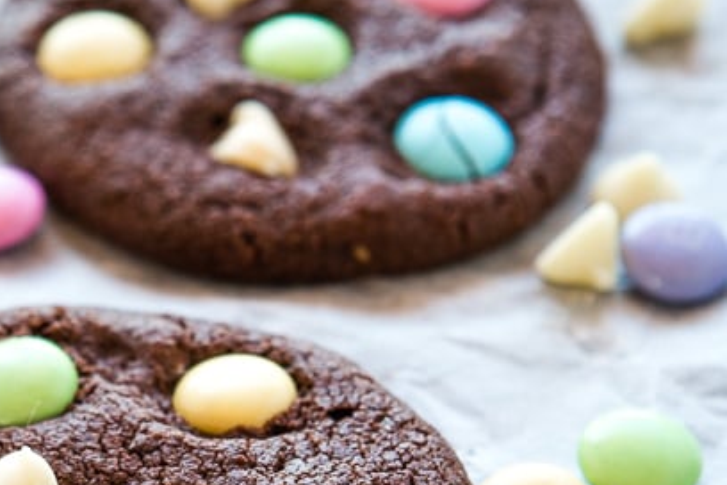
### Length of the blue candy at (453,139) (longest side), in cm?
At full length, the blue candy at (453,139) measures close to 1.4 cm.

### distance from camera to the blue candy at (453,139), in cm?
Relative to the camera, the blue candy at (453,139) sits at a depth of 35.3 cm.

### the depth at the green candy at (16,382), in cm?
The estimated depth of the green candy at (16,382) from the camera is 32.6 cm.

